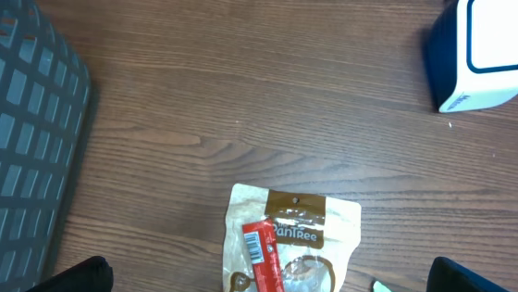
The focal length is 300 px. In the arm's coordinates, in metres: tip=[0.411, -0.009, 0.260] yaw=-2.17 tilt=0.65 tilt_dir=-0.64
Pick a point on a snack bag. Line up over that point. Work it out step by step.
Snack bag: pixel (316, 221)
Where the gripper would land: (258, 241)
Error right in the image ≈ 0.066 m
Error up in the image ≈ 0.022 m
Image right, in the arm's axes = (cos(yaw), sin(yaw)) = (cos(-2.17), sin(-2.17)) = (-0.564, -0.826)
Image up, in the arm's axes = (-sin(yaw), cos(yaw)) = (0.826, -0.564)
Move = error right × image right + error up × image up = 0.066 × (-0.564, -0.826) + 0.022 × (0.826, -0.564) = (-0.019, -0.067) m
Target = tip + move = (0.411, -0.009) + (-0.019, -0.067) = (0.392, -0.076) m
Length of the move = √((-0.019)² + (-0.067)²) = 0.070 m
Lined up before the move (within 0.02 m)? 0.070 ≥ 0.02, so no
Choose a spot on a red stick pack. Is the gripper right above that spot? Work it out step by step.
Red stick pack: pixel (259, 231)
Where the gripper would land: (258, 241)
Error right in the image ≈ 0.001 m
Error up in the image ≈ 0.011 m
Image right, in the arm's axes = (cos(yaw), sin(yaw)) = (cos(-2.17), sin(-2.17)) = (-0.564, -0.826)
Image up, in the arm's axes = (-sin(yaw), cos(yaw)) = (0.826, -0.564)
Move = error right × image right + error up × image up = 0.001 × (-0.564, -0.826) + 0.011 × (0.826, -0.564) = (0.009, -0.007) m
Target = tip + move = (0.411, -0.009) + (0.009, -0.007) = (0.420, -0.016) m
Length of the move = √(0.009² + (-0.007)²) = 0.011 m
Lined up (within 0.02 m)? 0.011 < 0.02, so yes
